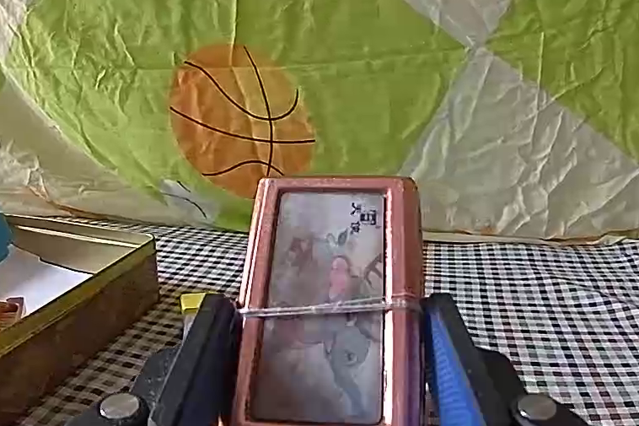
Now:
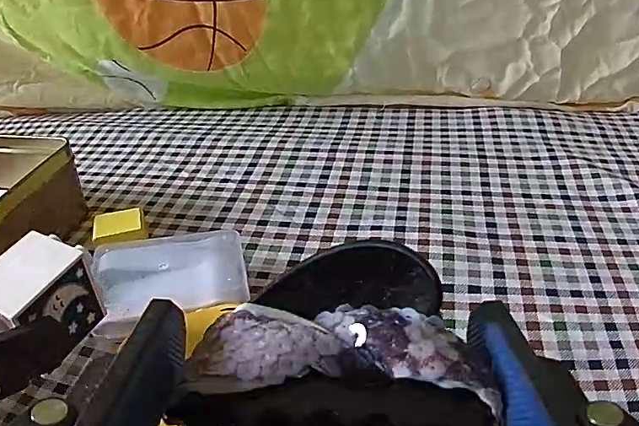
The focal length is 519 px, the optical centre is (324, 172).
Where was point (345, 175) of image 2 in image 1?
hidden
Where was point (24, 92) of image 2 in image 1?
[88, 197]
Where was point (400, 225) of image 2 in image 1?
hidden
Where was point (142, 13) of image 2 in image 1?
[209, 144]
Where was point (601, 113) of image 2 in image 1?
[581, 246]
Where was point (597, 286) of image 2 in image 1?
[570, 360]
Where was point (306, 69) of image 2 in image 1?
hidden
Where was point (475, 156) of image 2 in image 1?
[476, 277]
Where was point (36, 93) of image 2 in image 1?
[99, 200]
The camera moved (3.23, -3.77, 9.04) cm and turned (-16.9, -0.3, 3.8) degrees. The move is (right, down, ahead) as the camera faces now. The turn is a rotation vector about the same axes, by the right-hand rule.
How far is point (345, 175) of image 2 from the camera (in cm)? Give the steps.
Same point in image 1: hidden, so can't triangulate
Depth by eye ~ 36.0 cm
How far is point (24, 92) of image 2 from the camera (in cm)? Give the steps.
Same point in image 1: (88, 197)
Lens distortion: too large to triangulate
Depth by eye ~ 48.3 cm
